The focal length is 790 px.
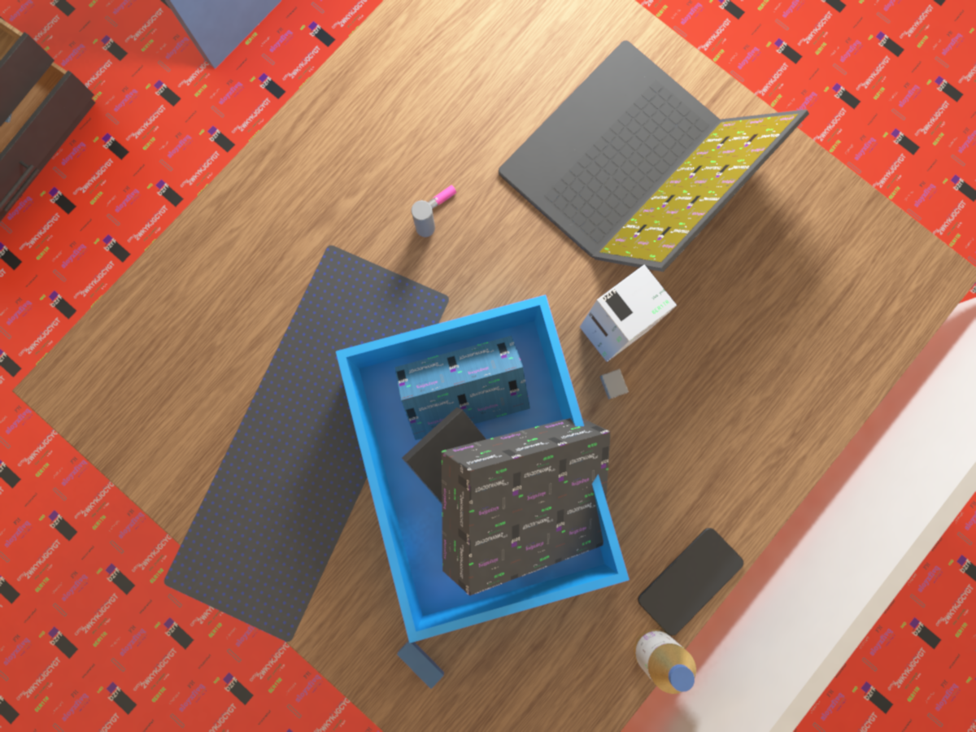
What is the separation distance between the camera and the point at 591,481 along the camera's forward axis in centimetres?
106.3

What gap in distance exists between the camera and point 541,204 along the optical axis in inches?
48.50

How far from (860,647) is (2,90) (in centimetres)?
242.1

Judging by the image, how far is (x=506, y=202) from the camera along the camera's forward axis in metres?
1.244

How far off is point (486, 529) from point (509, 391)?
8.69 inches

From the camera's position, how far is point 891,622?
1.960 m

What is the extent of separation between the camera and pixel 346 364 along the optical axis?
3.561 feet

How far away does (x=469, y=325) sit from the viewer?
3.636 ft

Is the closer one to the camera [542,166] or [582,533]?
[582,533]

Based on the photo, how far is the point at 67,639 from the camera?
194.1 centimetres

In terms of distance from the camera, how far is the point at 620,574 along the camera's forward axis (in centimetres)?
104.9

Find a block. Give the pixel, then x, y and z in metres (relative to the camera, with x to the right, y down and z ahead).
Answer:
(420, 664), at (-0.095, 0.424, 1.126)

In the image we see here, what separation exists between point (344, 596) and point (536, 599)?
0.299 meters

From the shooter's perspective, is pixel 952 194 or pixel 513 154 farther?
pixel 952 194

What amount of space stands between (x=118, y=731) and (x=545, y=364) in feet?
4.911

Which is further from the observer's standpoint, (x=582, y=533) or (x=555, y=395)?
(x=555, y=395)

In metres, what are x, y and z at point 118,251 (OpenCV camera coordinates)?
(-0.969, -0.300, 2.078)

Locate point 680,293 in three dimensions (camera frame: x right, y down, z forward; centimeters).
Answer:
(29.8, -11.3, 122.6)

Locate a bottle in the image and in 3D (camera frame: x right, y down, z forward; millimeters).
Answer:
[665,661], at (229, 381, 1021)
